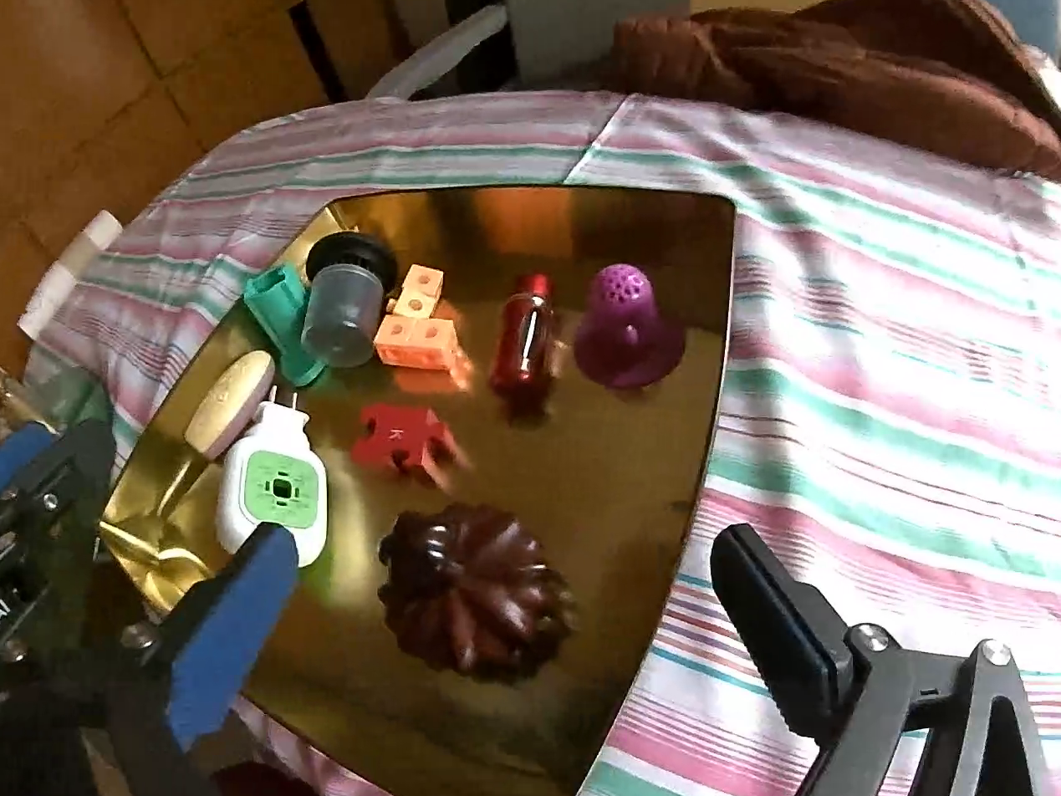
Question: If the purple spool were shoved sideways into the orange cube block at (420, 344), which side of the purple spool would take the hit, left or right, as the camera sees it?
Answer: left

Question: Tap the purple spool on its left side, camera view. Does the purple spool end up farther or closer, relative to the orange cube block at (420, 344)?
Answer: farther

